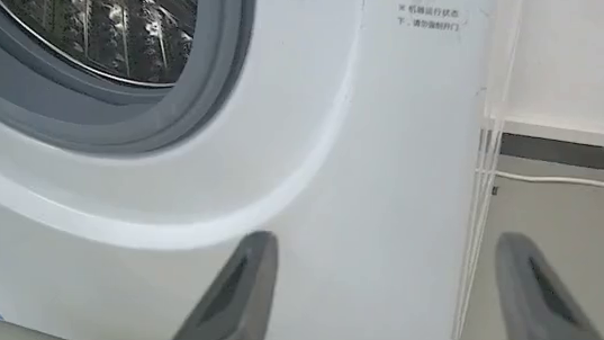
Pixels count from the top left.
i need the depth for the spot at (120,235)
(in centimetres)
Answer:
~48.5 centimetres
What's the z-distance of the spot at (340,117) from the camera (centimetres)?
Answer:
~31.6 centimetres
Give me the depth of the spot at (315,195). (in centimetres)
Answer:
~35.5 centimetres
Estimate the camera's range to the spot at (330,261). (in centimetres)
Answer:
~39.0 centimetres
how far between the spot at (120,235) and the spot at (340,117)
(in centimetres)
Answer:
~25.7 centimetres
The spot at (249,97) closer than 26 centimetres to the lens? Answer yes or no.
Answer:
No
